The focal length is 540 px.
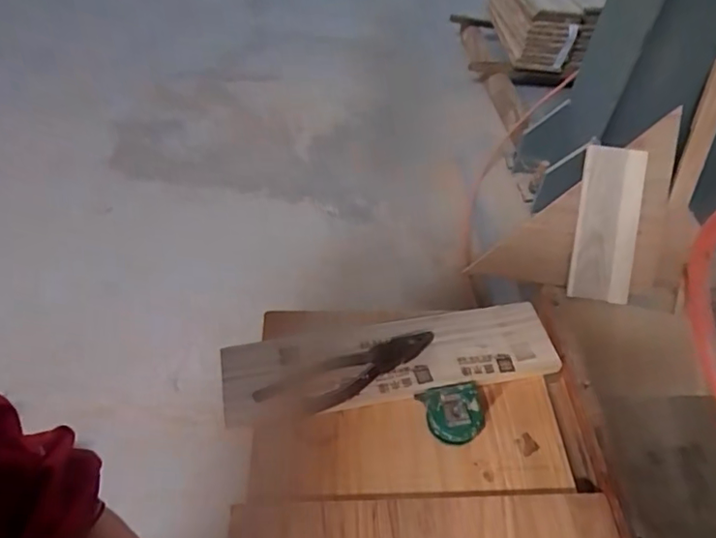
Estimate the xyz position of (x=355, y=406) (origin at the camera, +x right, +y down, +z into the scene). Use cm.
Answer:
(-0.3, 14.4, 56.8)

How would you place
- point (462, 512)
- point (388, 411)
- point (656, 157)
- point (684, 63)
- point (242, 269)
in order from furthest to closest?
point (242, 269) → point (656, 157) → point (684, 63) → point (388, 411) → point (462, 512)

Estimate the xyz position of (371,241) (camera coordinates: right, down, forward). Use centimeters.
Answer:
(3.9, -8.3, 163.5)

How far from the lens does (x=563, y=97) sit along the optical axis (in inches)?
55.01

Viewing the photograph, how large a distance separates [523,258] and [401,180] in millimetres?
485

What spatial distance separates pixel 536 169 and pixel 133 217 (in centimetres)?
118.4

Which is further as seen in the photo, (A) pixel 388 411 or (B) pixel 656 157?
(B) pixel 656 157

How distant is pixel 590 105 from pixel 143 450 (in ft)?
4.441

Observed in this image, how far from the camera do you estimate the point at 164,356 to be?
1.471m

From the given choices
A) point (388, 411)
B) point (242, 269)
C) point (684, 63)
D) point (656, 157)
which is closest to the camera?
point (388, 411)

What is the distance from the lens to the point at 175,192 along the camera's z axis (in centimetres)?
166.8

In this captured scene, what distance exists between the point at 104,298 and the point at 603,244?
132.0 centimetres

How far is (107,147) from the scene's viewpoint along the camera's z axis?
168.3 cm

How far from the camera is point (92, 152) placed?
5.488ft

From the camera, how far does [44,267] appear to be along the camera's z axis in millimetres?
1517

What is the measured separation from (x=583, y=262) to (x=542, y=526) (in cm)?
91.0

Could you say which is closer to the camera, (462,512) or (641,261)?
(462,512)

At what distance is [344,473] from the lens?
1.735 ft

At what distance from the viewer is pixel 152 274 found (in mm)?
1601

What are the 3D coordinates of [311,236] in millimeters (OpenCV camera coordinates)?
(-145, -100, 1669)

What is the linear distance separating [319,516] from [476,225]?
48.45 inches

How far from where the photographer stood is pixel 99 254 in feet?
5.138

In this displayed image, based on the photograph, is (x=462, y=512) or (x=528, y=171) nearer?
(x=462, y=512)
